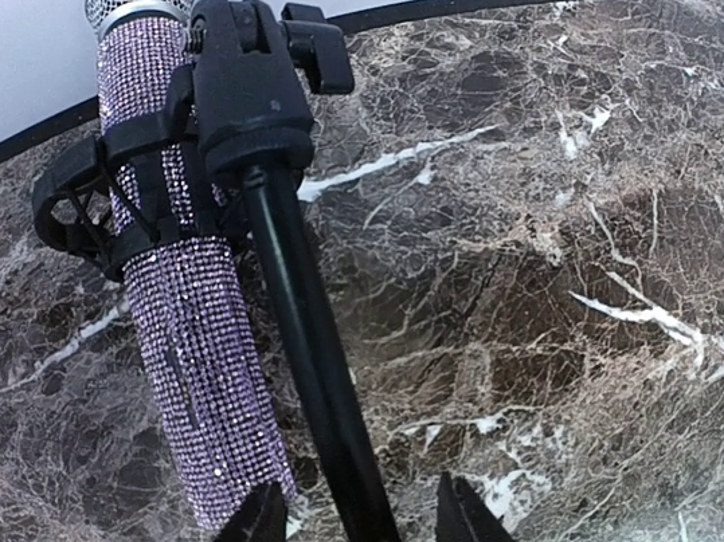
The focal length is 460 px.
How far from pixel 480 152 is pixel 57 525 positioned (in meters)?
0.28

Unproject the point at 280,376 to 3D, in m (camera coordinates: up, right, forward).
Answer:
(-0.043, -0.033, 0.184)

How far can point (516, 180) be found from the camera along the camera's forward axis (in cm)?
20.4

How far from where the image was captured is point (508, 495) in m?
0.17

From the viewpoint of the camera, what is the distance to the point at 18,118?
0.22 meters

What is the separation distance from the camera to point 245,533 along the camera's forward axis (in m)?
0.07

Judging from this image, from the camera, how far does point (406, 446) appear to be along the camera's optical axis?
17.7cm

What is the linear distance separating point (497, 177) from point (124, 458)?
0.21 m

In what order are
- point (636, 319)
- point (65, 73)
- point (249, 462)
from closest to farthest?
point (249, 462) → point (636, 319) → point (65, 73)

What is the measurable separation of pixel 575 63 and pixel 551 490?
0.22 meters

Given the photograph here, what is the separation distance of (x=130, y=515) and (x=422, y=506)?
128 mm

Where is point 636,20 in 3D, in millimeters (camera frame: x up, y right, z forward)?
(161, 180, 233)

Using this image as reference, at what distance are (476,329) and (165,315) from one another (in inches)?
4.80

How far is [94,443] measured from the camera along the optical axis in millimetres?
177

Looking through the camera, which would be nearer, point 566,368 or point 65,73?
point 566,368

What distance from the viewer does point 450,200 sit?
0.664 ft

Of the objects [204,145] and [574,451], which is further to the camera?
[574,451]

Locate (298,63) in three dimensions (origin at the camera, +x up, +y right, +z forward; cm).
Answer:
(4.5, -1.3, 9.2)

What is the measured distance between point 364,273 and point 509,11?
7.07 inches

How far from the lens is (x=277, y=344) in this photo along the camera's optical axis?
7.40 inches

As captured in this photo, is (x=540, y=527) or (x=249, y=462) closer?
(x=249, y=462)

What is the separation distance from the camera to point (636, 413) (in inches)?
6.92

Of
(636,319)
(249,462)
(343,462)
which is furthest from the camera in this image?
(636,319)
